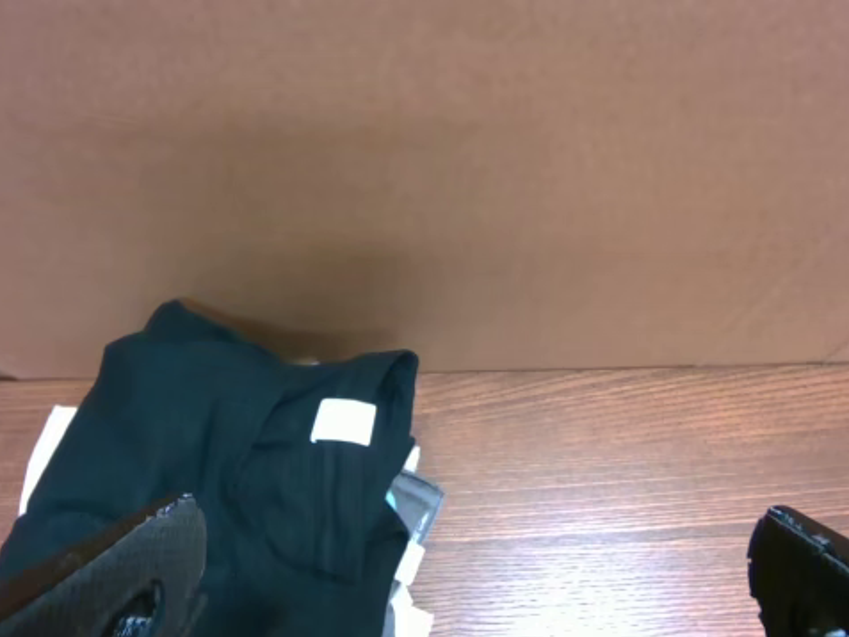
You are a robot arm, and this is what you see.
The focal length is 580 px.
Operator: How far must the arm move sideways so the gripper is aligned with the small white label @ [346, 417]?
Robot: Left: 82mm.
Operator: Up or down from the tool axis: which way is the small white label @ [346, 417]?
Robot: Down.
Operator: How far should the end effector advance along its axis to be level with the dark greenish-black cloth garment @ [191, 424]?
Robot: 219mm.
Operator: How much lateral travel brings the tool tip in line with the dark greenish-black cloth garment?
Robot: Left: 178mm.
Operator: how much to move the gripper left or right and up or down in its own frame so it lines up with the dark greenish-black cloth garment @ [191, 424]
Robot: Left: 178mm, then down: 141mm.
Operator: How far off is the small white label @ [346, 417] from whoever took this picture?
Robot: 352mm.
